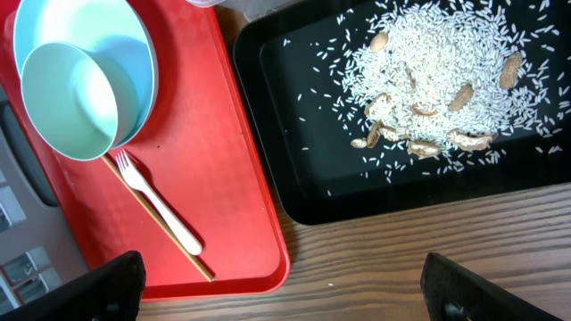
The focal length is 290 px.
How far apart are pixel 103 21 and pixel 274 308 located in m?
0.384

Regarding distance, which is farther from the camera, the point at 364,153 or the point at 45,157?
the point at 45,157

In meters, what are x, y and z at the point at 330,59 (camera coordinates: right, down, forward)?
(0.043, -0.092, 0.263)

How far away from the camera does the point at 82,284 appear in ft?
0.224

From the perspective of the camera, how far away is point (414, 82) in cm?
24.8

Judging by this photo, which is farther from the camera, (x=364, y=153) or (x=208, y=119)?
(x=208, y=119)

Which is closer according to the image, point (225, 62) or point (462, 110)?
point (462, 110)

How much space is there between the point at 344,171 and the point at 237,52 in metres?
0.151

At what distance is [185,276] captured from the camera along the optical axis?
0.384 meters

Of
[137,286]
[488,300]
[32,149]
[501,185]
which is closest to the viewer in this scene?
[488,300]

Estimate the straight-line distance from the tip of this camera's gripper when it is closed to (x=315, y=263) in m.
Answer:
0.253

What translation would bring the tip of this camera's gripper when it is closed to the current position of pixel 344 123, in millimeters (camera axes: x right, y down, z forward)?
(59, -69, 181)

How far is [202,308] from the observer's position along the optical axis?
0.396m

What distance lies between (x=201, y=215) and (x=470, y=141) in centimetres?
29.2

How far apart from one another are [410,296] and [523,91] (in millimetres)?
226

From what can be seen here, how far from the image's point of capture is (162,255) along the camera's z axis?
15.07 inches

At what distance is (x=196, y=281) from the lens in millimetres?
381

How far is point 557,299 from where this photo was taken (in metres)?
0.275

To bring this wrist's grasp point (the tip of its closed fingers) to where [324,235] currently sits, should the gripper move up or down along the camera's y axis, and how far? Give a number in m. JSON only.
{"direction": "down", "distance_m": 0.049}

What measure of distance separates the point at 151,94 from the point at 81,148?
106 mm

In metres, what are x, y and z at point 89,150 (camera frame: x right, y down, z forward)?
(-0.218, -0.011, 0.324)

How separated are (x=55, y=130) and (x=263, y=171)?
0.239 m

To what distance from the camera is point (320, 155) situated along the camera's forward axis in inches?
11.44

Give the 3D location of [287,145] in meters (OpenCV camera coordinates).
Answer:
(0.005, -0.014, 0.296)

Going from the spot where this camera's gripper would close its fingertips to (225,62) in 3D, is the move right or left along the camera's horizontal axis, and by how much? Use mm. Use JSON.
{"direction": "left", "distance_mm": 55}

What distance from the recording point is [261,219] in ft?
1.081

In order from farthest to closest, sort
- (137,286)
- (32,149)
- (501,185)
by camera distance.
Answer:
(32,149)
(501,185)
(137,286)
